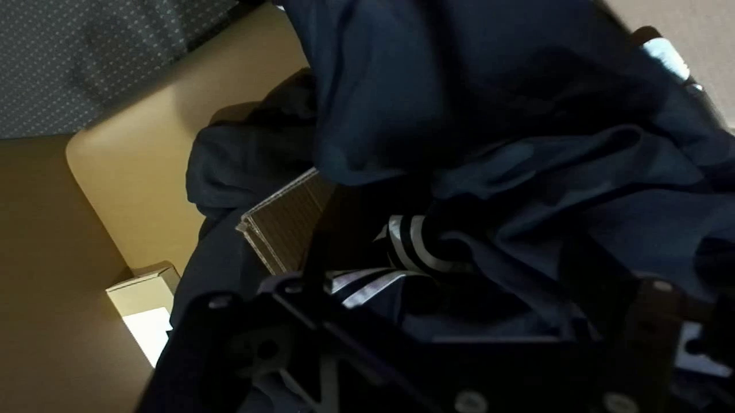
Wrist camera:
Q: i need the depth for the spot at 235,160
I need it in cm. Leave out the unit.
A: 44.1
Q: Tell me: the spot at 58,32 or the spot at 97,189, which is nearer the camera?
A: spot at 97,189
Q: Compare the spot at 359,136 with the spot at 163,59: which one is closer to the camera?
A: spot at 359,136
Q: Tell me the distance from the viewpoint to the spot at 292,93. I need it in cm. Leave out the unit.
A: 45.5
